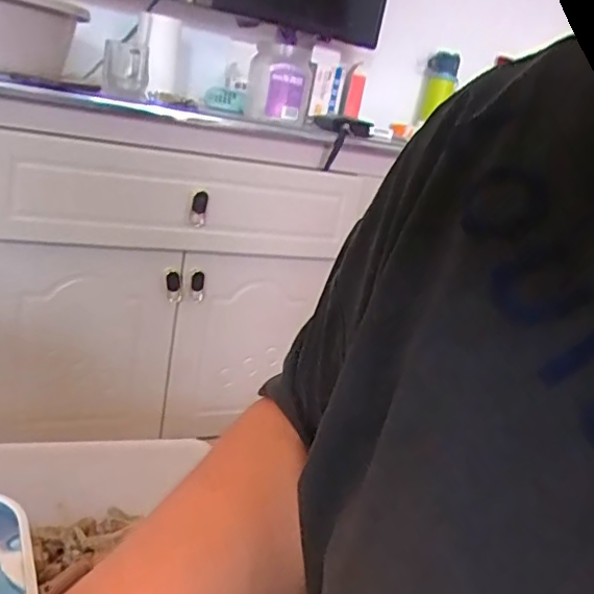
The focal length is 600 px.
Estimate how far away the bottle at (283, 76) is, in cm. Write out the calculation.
Edge pixels: (280, 28), (280, 122)
Real size ≈ 18.0 cm
Apparent size = 122 − 28 = 94 px
Distance = focal length × real size ÷ apparent size = 600 × 18.0 ÷ 94 = 114.9 cm
